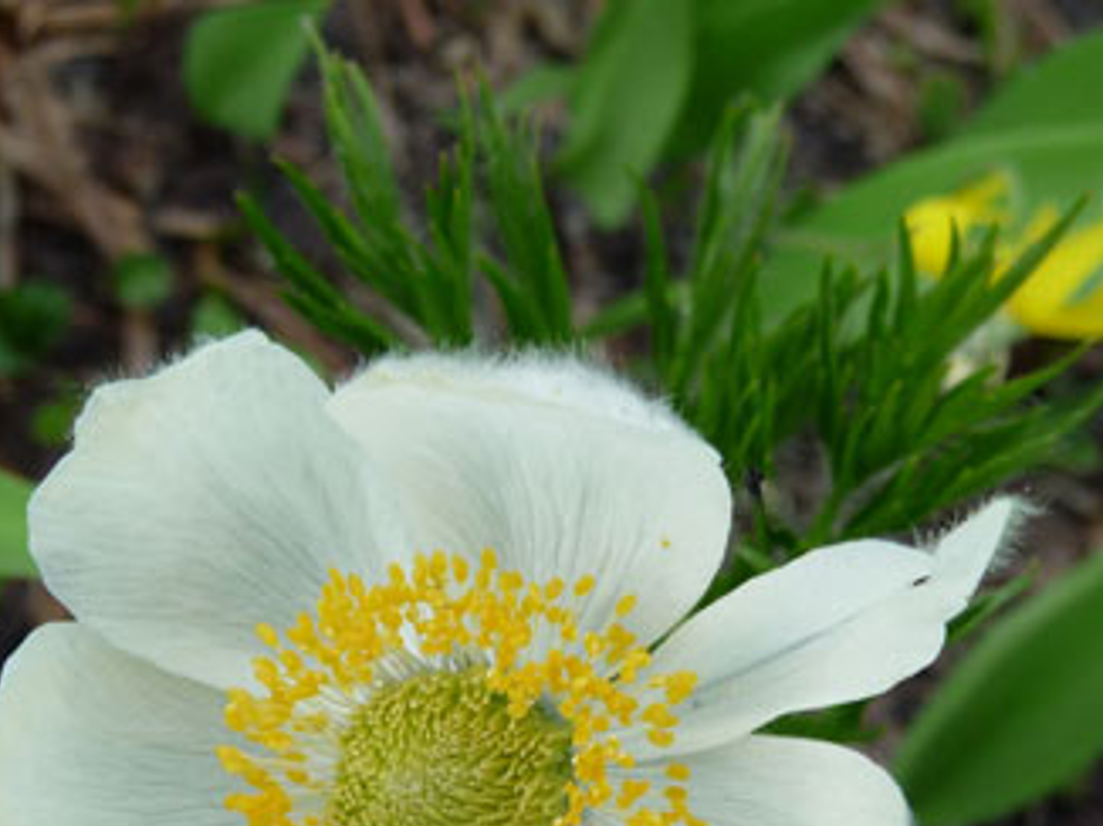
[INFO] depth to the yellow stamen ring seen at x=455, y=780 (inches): 5
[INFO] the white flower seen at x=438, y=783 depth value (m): 0.14
